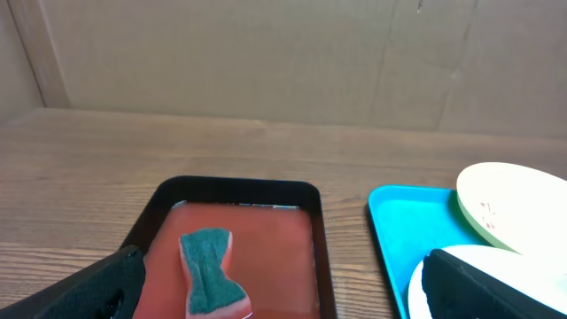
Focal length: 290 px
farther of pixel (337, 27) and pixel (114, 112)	Pixel (114, 112)
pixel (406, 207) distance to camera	15.0 inches
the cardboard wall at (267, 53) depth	22.1 inches
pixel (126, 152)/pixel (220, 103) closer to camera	Pixel (126, 152)
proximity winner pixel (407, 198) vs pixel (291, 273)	Pixel (291, 273)
